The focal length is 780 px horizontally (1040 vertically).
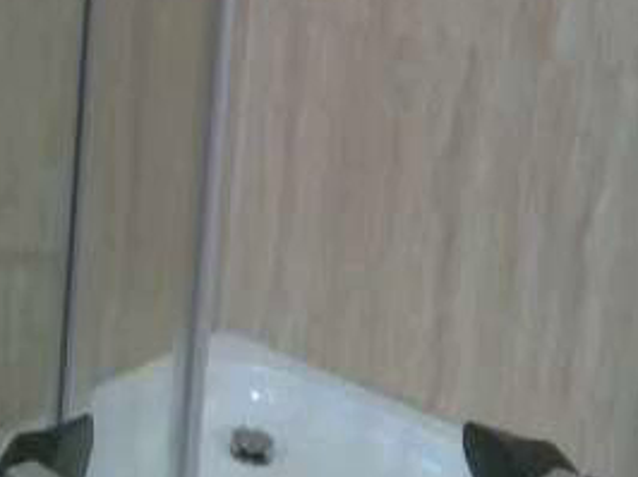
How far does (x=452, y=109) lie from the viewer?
1.234 m

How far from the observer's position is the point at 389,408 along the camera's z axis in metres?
1.293

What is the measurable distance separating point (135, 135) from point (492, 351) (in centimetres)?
81.5

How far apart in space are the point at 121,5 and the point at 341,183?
804 millimetres

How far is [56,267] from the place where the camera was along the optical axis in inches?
22.39

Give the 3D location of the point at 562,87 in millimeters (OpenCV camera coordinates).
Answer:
(351, -167, 1170)

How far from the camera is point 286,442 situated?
1.215 meters

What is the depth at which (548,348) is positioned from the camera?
3.944ft

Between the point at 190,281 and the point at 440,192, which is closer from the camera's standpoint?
the point at 190,281

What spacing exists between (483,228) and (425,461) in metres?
0.280

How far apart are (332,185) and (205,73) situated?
2.615ft

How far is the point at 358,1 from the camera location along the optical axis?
128.3 cm

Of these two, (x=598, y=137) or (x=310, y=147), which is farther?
(x=310, y=147)

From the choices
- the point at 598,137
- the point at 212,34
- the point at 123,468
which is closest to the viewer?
the point at 212,34

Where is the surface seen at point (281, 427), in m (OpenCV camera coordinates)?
(-0.061, 0.220, 1.241)

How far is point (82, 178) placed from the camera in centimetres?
55.4

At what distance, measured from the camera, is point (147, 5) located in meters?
0.530

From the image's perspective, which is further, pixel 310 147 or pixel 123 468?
pixel 310 147

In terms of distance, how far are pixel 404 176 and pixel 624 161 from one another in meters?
0.320

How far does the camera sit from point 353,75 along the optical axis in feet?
4.247

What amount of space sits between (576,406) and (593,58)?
0.377 meters

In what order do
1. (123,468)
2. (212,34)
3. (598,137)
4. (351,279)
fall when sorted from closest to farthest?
(212,34)
(123,468)
(598,137)
(351,279)

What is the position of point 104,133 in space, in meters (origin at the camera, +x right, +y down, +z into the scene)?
(-0.154, -0.057, 0.546)
